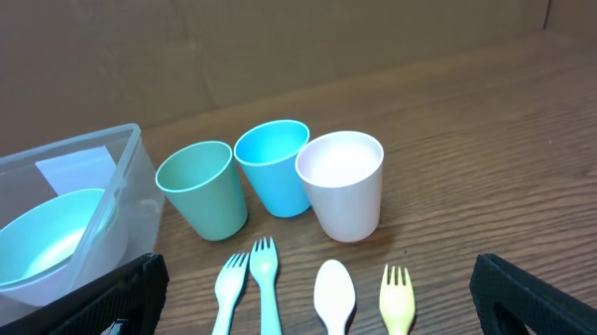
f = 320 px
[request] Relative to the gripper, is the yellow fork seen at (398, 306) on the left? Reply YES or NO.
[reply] NO.
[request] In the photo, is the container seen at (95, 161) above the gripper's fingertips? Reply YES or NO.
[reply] YES.
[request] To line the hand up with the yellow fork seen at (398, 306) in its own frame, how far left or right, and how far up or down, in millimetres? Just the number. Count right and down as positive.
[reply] (61, 127)
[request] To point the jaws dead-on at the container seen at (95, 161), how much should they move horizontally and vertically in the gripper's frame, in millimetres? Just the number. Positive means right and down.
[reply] (-262, 93)
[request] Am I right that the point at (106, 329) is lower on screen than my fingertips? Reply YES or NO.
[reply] YES.
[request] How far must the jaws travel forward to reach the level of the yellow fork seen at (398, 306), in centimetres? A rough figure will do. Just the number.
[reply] 10
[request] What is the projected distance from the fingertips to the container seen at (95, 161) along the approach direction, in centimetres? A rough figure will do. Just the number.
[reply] 27
